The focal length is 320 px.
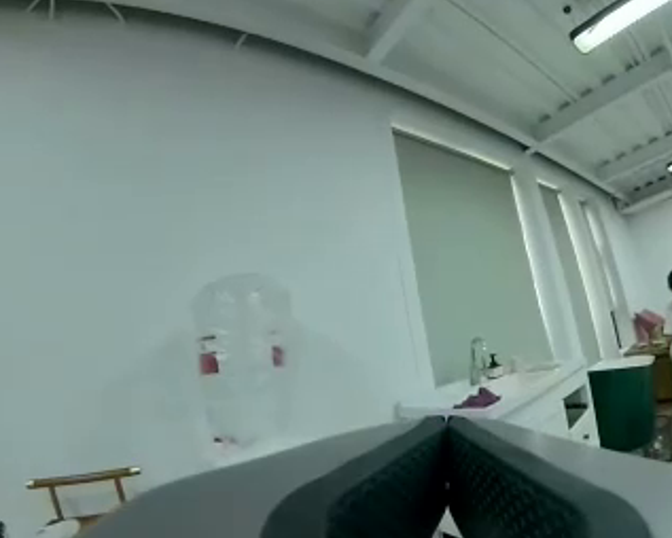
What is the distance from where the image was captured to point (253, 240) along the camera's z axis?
1.404 metres

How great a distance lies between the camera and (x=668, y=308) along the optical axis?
1698mm

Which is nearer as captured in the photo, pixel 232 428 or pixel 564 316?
pixel 232 428

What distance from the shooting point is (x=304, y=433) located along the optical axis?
4.079 ft

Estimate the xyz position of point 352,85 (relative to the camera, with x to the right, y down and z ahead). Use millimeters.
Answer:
(56, -1173, 1913)

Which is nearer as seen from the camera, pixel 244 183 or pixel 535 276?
pixel 244 183

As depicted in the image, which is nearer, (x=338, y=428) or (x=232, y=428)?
(x=232, y=428)

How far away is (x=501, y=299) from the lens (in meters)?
2.069

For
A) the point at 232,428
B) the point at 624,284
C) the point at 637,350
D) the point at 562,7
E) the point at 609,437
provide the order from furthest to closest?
1. the point at 624,284
2. the point at 637,350
3. the point at 609,437
4. the point at 562,7
5. the point at 232,428

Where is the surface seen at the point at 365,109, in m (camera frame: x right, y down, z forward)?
(0.145, -1.005, 1.900)

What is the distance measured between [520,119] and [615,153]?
5.704ft

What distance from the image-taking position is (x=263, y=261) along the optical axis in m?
1.398

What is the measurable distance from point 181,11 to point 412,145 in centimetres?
161.2

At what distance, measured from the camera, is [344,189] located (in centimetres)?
166.3

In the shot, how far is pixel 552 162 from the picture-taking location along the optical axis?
9.712ft

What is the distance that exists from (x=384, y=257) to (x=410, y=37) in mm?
1433

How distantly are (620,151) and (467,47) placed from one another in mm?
2708

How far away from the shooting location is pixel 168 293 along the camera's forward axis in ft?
3.999

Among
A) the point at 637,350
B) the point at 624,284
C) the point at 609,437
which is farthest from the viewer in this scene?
the point at 624,284

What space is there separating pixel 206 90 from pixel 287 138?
0.468m

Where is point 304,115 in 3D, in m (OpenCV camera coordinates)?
(-0.203, -0.824, 1.685)

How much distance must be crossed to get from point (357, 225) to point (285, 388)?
0.922m

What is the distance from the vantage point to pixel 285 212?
58.86 inches
